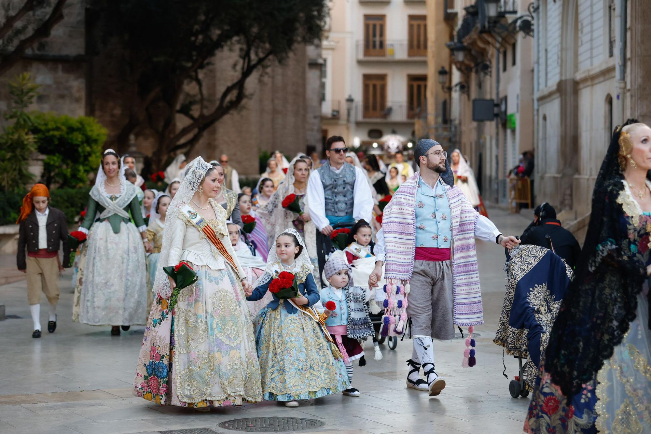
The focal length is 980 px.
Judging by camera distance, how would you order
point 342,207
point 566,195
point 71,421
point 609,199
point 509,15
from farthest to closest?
point 509,15 > point 566,195 > point 342,207 > point 71,421 > point 609,199

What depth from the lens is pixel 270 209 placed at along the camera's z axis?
38.4ft

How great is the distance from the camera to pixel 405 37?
6744 cm

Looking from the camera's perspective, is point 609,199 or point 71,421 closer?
point 609,199

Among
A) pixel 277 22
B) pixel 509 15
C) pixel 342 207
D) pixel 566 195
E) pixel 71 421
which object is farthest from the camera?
pixel 509 15

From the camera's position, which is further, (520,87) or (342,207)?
(520,87)

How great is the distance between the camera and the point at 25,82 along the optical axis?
1997 centimetres

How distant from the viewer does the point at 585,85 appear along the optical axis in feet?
70.1

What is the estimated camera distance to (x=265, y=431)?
6551 millimetres

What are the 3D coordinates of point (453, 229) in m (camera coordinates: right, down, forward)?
(1.02, 0.10, 7.75)

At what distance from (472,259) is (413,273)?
476 millimetres

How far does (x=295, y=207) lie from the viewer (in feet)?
35.9

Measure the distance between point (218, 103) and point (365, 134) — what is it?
35399mm

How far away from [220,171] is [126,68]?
22.4 meters

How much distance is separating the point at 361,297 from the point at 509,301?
1354mm

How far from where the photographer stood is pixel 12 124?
79.3 ft

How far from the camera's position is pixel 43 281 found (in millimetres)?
10969

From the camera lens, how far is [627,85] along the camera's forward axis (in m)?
16.2

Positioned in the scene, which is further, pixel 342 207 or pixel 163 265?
pixel 342 207

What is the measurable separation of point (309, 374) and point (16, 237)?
13.0m

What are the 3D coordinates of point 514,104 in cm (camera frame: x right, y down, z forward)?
(659, -392, 3419)

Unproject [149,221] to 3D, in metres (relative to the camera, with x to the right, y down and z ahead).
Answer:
(-2.09, 0.05, 11.65)

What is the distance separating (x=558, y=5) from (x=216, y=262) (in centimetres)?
1842
